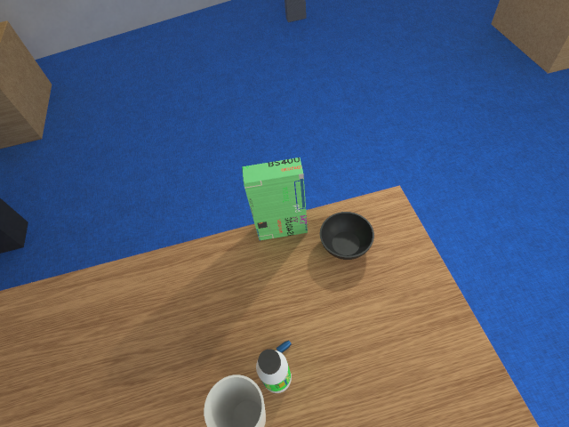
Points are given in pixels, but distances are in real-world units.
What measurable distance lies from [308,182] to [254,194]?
109.1 cm

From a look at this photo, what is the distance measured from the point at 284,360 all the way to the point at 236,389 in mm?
78

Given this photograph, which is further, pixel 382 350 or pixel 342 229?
pixel 342 229

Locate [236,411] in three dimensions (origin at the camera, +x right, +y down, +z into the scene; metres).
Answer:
(-0.073, 0.296, 0.564)

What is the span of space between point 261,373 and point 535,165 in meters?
1.646

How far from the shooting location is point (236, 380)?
19.80 inches

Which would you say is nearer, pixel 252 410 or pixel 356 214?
pixel 252 410

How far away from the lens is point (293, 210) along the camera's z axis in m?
0.671

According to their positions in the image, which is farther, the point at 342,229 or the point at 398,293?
the point at 342,229

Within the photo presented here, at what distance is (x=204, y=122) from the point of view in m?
1.995

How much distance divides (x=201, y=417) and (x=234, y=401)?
0.202 ft

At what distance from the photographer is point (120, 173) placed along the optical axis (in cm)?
183.4

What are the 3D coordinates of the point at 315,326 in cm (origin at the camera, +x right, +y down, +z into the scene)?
(5.1, 19.0, 63.1)

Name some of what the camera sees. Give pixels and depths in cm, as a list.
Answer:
- bottle [274, 371]: 49.9 cm
- box [276, 197]: 63.6 cm

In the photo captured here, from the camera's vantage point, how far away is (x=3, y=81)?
1.807 meters

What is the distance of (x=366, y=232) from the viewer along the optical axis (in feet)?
2.307

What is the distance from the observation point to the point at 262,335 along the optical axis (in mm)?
630

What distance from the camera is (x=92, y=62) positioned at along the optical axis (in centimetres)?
242.6
